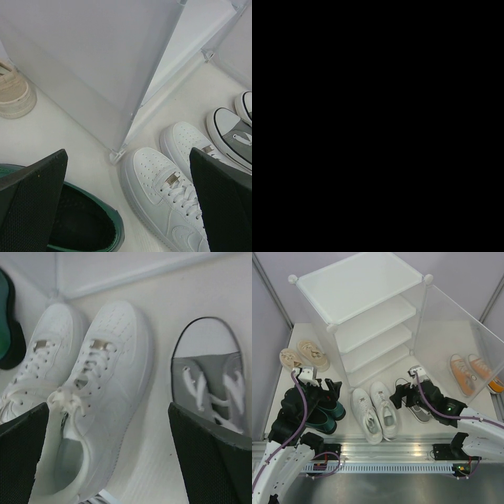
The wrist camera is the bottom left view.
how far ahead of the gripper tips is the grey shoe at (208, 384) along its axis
about 0.055 m
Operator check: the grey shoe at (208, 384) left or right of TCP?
right
